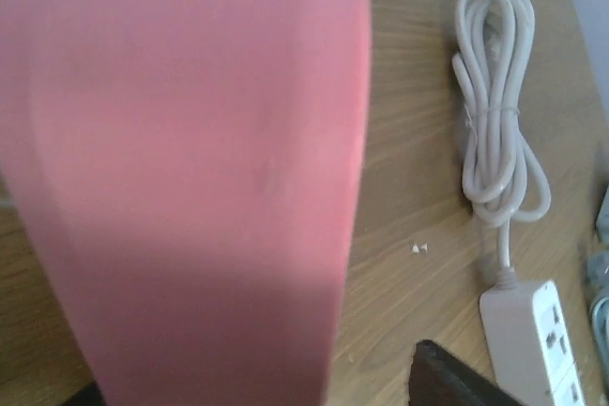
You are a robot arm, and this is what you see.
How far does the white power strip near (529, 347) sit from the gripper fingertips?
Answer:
The distance from the fingertips to the white power strip near (529, 347) is 8.1 in.
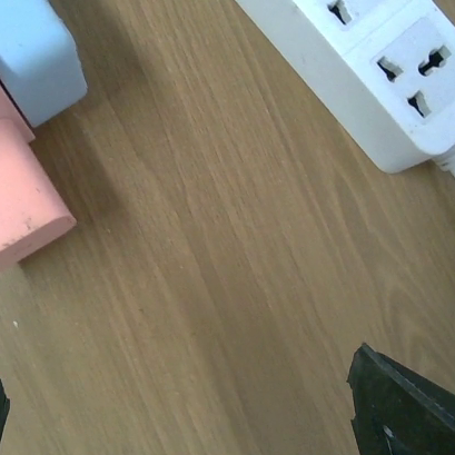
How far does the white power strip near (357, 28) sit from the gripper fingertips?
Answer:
The distance from the fingertips to the white power strip near (357, 28) is 6.2 in.
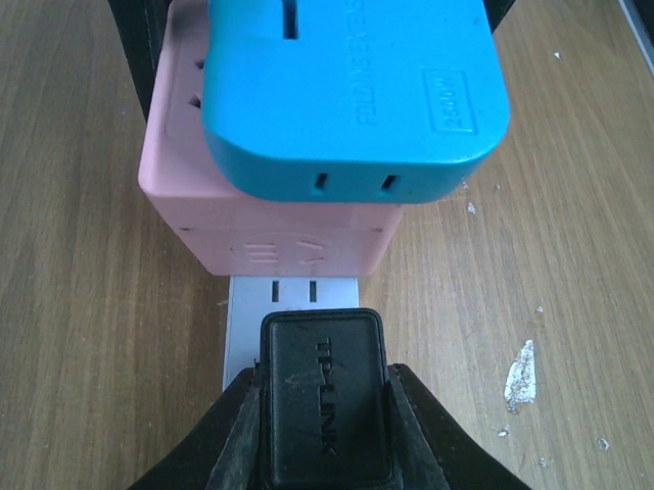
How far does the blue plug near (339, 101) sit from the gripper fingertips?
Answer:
The distance from the fingertips to the blue plug near (339, 101) is 2.6 in.
